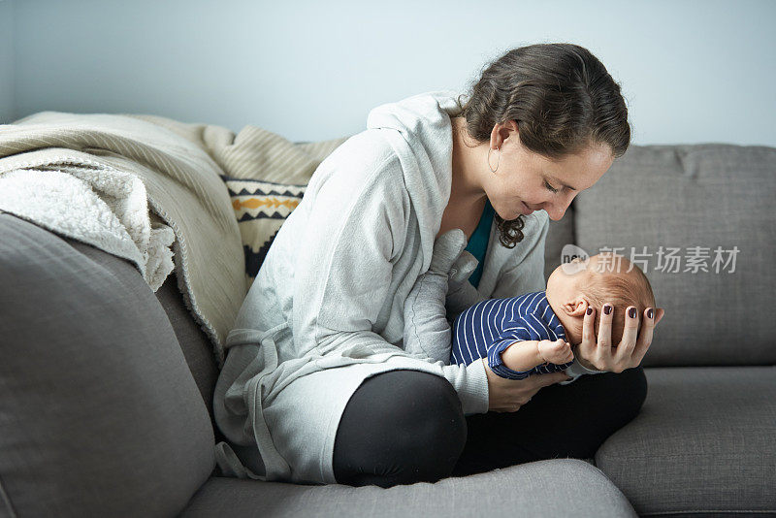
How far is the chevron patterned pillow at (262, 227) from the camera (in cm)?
155.7
